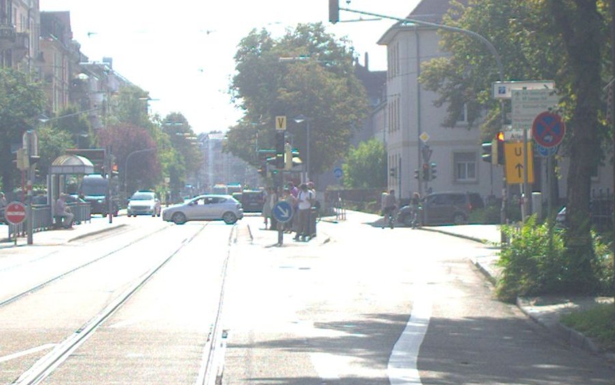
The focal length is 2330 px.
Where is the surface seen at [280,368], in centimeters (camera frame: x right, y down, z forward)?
(-24, 153, 2039)

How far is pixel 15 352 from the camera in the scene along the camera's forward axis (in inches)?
866

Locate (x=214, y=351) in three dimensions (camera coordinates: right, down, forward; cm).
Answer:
(-89, 151, 2228)

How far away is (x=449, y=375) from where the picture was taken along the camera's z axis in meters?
19.9

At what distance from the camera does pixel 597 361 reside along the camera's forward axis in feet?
74.0

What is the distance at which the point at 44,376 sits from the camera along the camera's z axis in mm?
19289

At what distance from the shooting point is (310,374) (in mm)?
19552

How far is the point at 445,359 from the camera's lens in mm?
21809

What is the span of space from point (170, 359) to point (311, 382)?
106 inches

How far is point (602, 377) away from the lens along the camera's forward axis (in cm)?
2073

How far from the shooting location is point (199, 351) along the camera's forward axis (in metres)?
22.2

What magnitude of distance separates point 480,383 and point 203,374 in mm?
2313

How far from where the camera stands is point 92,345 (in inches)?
914

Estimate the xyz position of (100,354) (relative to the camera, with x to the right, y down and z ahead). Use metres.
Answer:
(-1.94, 1.51, 21.80)
